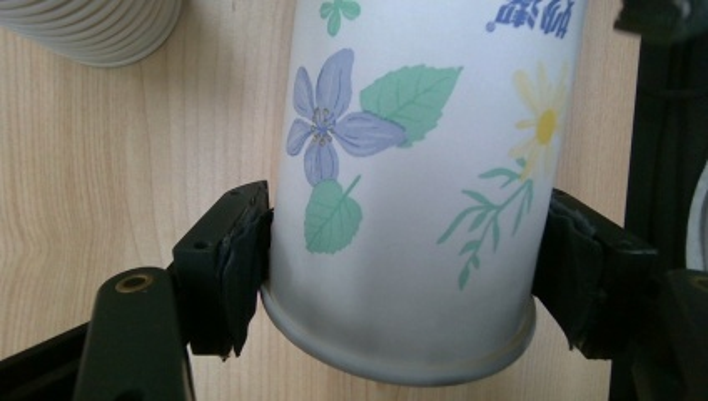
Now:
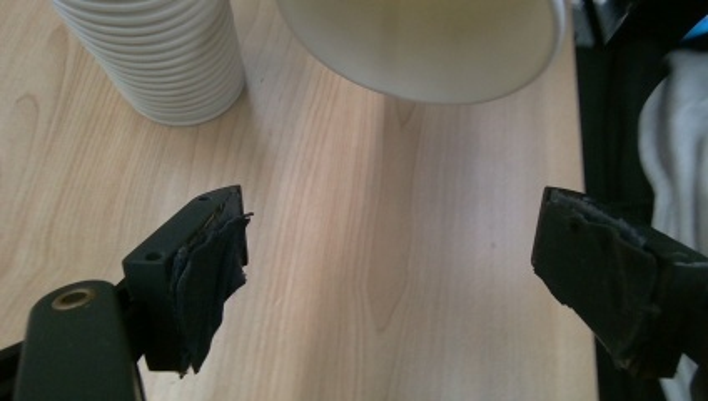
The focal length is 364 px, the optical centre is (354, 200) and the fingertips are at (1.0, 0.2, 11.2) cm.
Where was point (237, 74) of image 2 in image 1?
out of view
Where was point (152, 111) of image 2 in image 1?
[79, 56]
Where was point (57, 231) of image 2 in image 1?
[24, 213]
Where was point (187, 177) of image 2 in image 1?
[145, 133]
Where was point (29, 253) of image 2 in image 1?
[5, 239]
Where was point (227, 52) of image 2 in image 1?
out of view
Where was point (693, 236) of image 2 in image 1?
out of view
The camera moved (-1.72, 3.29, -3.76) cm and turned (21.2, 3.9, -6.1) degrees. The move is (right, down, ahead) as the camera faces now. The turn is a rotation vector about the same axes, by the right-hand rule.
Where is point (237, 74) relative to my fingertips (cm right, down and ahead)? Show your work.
Same point in image 1: out of view, so can't triangulate
Depth ≈ 21.6 cm
Right of the camera = (x - centre x) × depth / focal length = (237 - 354) × 21.6 / 364 = -6.9 cm
Down from the camera = (y - centre y) × depth / focal length = (74 - 200) × 21.6 / 364 = -7.5 cm
From the fingertips = (right, down, depth) - fingertips = (-6.9, -7.5, 21.6) - (1.0, 0.2, 11.2) = (-7.9, -7.7, 10.4) cm
If I closed now, would that point be between the fingertips? no
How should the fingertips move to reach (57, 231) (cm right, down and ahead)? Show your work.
Same point in image 1: (24, 213)
Lens distortion: small
With the camera's turn undone = (24, 213) rotated by (-21.2, -3.9, 6.1) degrees = (-57, 319)
Shift in x = -57 - 57 = -114 px
Pixels from centre = -57 - 354 = -411 px
Depth = (focal length × move right - pixels from centre × move ahead) / shift = (364 × (-1.72) - (-411) × (-3.76)) / (-114) = (-626.08 - 1545.36) / (-114) = -2171.44 / (-114) = 19.0 cm
Right of the camera ≈ -15.7 cm
Down from the camera ≈ 1.6 cm
From the fingertips = (right, down, depth) - fingertips = (-15.7, 1.6, 19.0) - (1.0, 0.2, 11.2) = (-16.7, 1.4, 7.8) cm
If I closed now, would that point be between the fingertips? no
